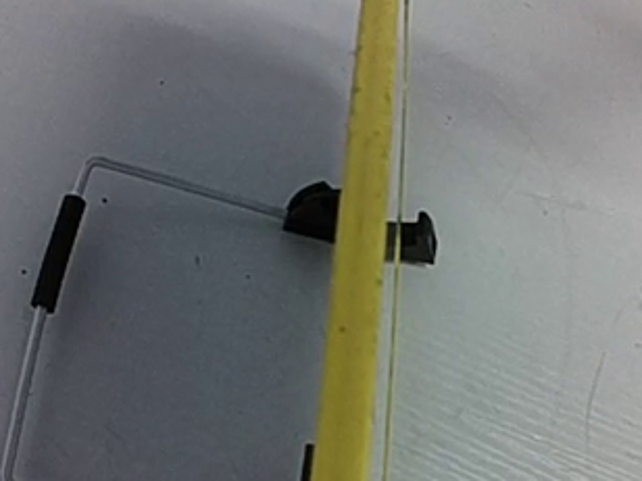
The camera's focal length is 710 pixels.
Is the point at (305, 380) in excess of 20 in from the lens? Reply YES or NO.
NO
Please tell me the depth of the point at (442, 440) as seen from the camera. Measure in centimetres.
Roughly 30.5 cm
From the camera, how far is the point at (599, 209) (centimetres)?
Roughly 40.7 cm
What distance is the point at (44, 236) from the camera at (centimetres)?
Roughly 31.1 cm
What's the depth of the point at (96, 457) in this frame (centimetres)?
Roughly 26.6 cm
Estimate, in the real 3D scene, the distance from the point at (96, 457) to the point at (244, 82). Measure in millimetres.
Roughly 219 mm
